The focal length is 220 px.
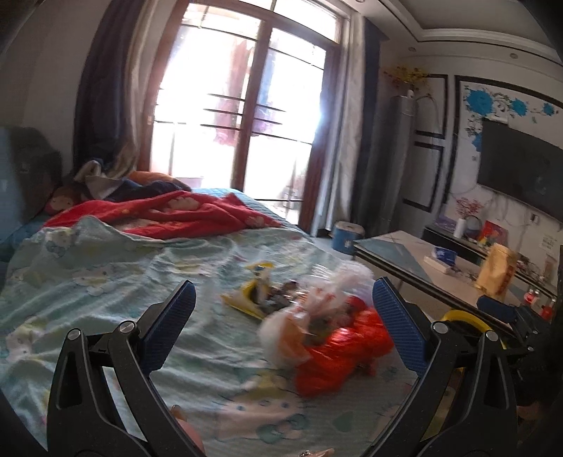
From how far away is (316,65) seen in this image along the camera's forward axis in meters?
1.797

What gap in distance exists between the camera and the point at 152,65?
1039 mm

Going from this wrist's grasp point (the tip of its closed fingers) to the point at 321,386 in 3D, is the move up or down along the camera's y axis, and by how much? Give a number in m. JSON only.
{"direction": "down", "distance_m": 0.138}

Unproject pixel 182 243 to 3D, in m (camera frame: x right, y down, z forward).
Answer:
(-0.226, 0.045, 0.459)

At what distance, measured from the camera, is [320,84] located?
1909 mm

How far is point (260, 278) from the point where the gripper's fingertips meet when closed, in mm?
228

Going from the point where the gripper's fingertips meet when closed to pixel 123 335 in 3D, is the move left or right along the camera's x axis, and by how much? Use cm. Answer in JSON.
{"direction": "left", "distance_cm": 5.4}

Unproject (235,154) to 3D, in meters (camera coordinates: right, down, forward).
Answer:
(-0.385, -0.583, 1.721)

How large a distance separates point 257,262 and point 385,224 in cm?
225.0

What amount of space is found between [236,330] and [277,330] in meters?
0.094

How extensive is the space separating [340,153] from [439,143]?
1.308 m

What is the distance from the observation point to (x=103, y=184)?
2.676ft

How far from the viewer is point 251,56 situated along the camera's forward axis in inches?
57.08

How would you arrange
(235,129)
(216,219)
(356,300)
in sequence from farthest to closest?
(235,129)
(216,219)
(356,300)

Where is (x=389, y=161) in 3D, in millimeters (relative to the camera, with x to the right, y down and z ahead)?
(1227, -712, 2188)

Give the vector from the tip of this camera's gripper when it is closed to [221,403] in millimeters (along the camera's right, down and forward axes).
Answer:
(-61, 150, 29)

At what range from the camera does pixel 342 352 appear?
201mm

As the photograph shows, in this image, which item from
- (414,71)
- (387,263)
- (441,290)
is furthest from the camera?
(414,71)

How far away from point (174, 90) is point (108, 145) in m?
0.742

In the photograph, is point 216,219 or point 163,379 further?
point 216,219

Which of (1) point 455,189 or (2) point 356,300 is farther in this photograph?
(1) point 455,189

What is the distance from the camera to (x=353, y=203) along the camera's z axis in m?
2.235

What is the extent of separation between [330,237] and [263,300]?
6.913ft

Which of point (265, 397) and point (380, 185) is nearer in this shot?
point (265, 397)

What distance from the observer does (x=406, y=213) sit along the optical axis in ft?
7.768

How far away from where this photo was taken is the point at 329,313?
289mm

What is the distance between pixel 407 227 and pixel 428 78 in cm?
200.7
